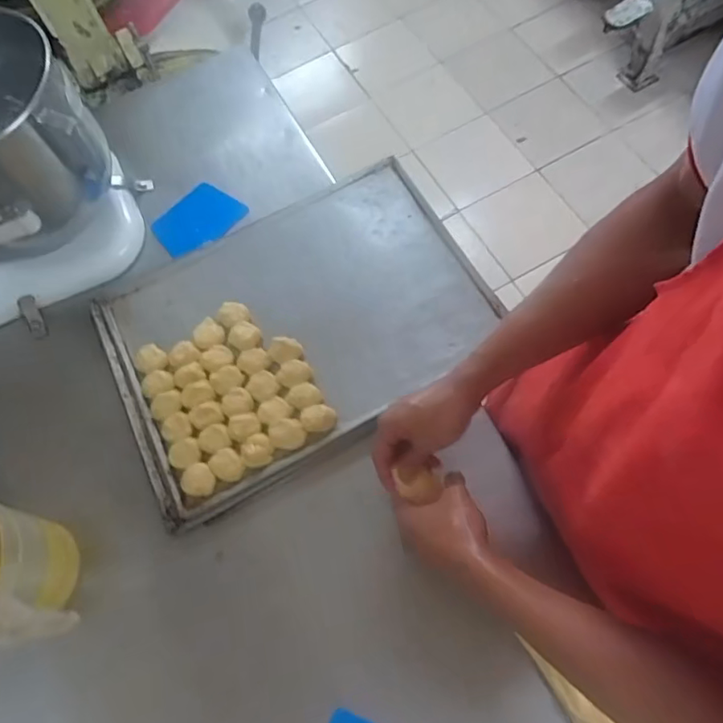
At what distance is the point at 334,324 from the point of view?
684 mm

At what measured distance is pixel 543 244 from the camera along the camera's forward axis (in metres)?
1.60

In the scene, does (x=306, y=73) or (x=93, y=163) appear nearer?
(x=93, y=163)

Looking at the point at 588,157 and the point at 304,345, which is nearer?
the point at 304,345

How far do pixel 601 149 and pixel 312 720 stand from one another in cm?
179.7

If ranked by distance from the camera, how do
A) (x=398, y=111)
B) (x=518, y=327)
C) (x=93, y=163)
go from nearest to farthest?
(x=518, y=327), (x=93, y=163), (x=398, y=111)

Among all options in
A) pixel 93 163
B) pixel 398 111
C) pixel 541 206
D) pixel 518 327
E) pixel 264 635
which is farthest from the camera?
pixel 398 111

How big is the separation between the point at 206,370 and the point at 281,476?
162mm

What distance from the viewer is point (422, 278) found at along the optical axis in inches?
27.40

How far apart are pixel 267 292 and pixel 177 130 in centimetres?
34.3

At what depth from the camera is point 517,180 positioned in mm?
1723

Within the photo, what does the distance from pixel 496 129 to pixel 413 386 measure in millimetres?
1490

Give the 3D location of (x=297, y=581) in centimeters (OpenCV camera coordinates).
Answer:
(-7.1, 24.6, 59.9)

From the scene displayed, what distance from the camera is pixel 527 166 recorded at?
174.3 centimetres

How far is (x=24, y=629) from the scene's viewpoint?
48.5 centimetres

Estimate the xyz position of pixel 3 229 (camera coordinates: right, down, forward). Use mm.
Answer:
(-416, -153, 621)

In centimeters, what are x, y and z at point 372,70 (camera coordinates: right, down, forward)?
(4.0, -108.6, 199.4)

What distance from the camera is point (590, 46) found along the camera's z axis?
183.8 cm

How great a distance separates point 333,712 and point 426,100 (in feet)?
6.24

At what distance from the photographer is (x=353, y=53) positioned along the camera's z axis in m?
2.02

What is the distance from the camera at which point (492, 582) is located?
0.44 metres

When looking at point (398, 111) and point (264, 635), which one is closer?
point (264, 635)

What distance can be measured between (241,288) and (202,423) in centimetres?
19.4
